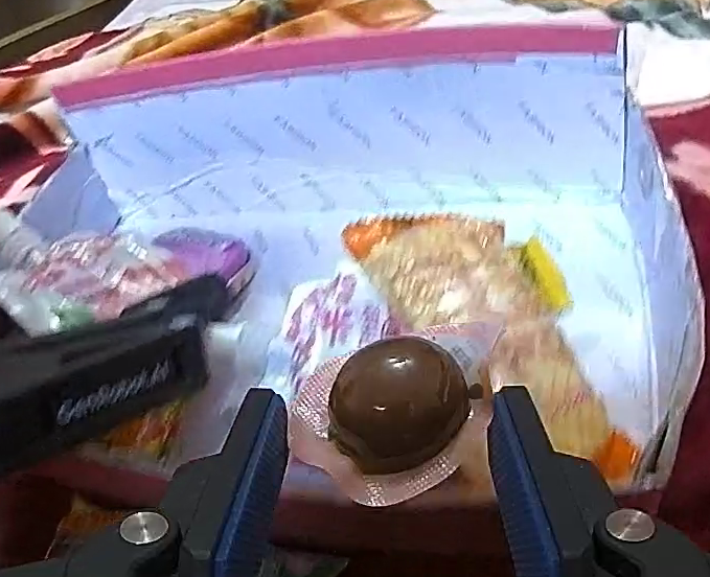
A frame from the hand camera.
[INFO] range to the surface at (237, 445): 100 millimetres
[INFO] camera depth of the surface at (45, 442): 138 millimetres
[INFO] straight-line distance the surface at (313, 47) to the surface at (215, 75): 50 millimetres
